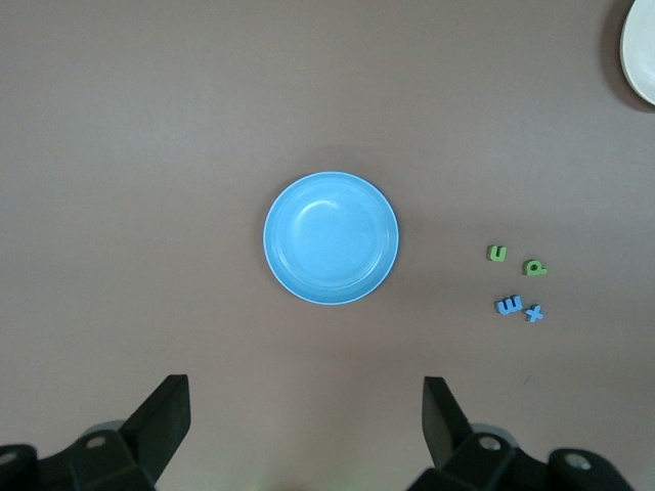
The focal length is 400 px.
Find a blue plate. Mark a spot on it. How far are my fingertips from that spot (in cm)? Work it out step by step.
Where the fingertips would meet: pixel (305, 399), depth ≈ 16.4 cm
Blue plate: pixel (330, 238), depth ≈ 60.8 cm
Forward = object depth - fingertip depth = 60.8 - 16.4 = 44.4 cm
Right of the fingertips ≈ 0.9 cm
Down from the fingertips ≈ -7.9 cm
Distance = √(forward² + right² + down²) = √(44.4² + 0.9² + (-7.9)²) = 45.1 cm
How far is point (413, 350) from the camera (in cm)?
65.1
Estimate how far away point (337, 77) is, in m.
0.570
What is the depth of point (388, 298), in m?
0.633
